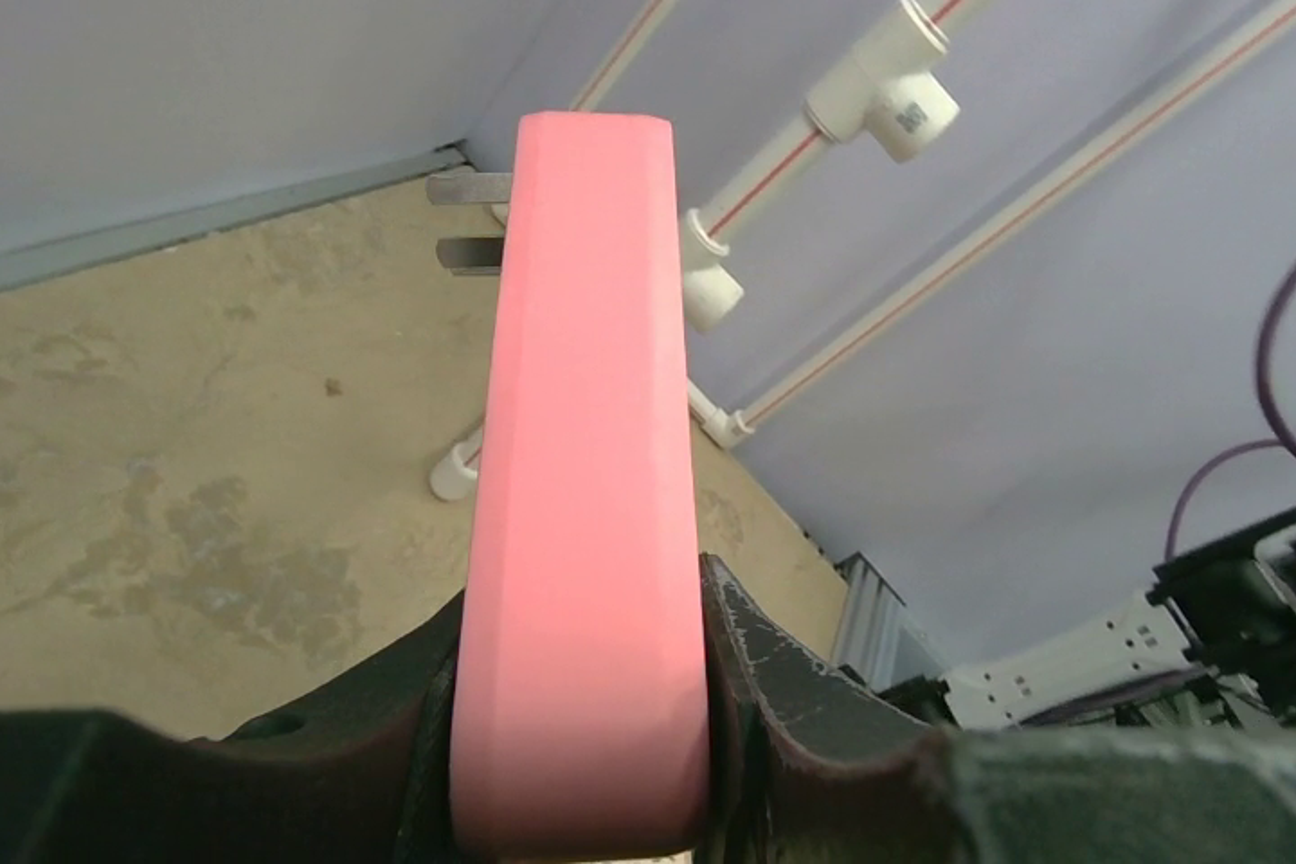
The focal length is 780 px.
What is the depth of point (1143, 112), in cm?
66.8
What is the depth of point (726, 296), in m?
0.459
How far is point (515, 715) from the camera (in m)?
0.090
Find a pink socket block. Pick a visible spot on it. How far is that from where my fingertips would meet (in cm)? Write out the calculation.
Where the fingertips would meet: at (611, 565), depth ≈ 14.8 cm
Pink socket block: at (580, 729), depth ≈ 9.0 cm
Ahead = object depth − fingertip depth = 9.0 − 14.8 = -5.8 cm
Right of the fingertips ≈ 0.0 cm
Down from the fingertips ≈ 1.0 cm
Distance = √(ahead² + right² + down²) = √((-5.8)² + 0.0² + 1.0²) = 5.9 cm
